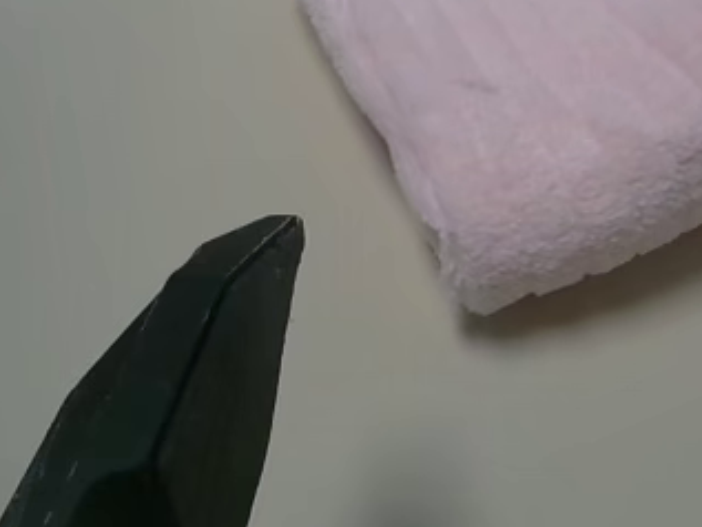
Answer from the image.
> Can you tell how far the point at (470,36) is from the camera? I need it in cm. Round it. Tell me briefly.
The estimated depth of the point at (470,36) from the camera is 21 cm.
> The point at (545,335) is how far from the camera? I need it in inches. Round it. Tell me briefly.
The point at (545,335) lies at roughly 8 in from the camera.
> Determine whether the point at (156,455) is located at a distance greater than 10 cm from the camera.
No
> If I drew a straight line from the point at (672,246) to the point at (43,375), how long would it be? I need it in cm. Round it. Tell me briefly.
Going straight from the point at (672,246) to the point at (43,375) covers 15 cm.
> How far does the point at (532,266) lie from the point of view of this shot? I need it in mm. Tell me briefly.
In camera coordinates, the point at (532,266) has a depth of 184 mm.
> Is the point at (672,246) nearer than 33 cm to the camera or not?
Yes
